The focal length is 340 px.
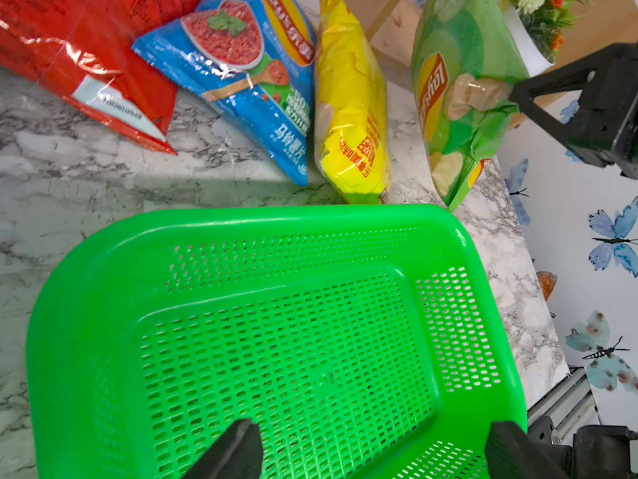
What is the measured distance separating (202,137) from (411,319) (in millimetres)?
301

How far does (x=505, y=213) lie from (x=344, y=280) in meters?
0.448

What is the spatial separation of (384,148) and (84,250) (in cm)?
28.0

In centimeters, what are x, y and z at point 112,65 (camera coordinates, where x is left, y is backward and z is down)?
(14.2, -26.7, -11.5)

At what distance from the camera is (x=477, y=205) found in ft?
1.934

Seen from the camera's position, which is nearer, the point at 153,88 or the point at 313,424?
the point at 153,88

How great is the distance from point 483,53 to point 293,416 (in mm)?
327

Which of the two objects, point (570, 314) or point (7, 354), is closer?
point (7, 354)

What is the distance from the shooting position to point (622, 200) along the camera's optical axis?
553mm

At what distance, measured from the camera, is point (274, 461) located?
11.21 inches

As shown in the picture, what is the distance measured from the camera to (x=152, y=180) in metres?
0.317

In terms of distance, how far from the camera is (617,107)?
6.20 inches

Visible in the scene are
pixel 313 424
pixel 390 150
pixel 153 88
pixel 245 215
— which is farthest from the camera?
pixel 390 150

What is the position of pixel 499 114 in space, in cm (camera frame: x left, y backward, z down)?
(-14.7, -25.2, -9.4)

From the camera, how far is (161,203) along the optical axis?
31.4 cm

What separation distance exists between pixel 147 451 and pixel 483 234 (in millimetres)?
541

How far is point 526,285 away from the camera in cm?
59.3

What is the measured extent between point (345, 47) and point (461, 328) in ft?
1.037

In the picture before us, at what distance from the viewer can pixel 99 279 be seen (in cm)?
20.3

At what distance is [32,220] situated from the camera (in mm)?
269

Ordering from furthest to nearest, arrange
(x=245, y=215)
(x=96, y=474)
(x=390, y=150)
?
1. (x=390, y=150)
2. (x=245, y=215)
3. (x=96, y=474)

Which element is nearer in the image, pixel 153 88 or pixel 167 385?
pixel 167 385

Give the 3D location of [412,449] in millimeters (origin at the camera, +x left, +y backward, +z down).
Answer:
(-102, -346, 211)
